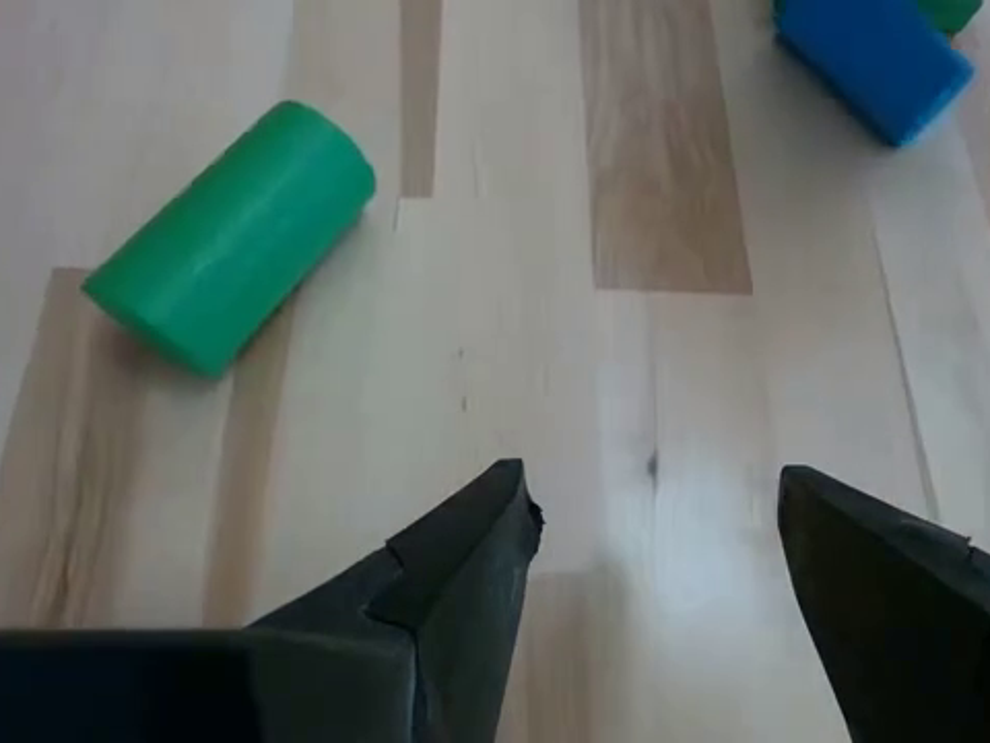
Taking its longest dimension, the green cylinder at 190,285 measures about 62 millimetres.
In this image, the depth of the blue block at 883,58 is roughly 202 millimetres.
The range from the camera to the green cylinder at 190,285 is 137 millimetres.
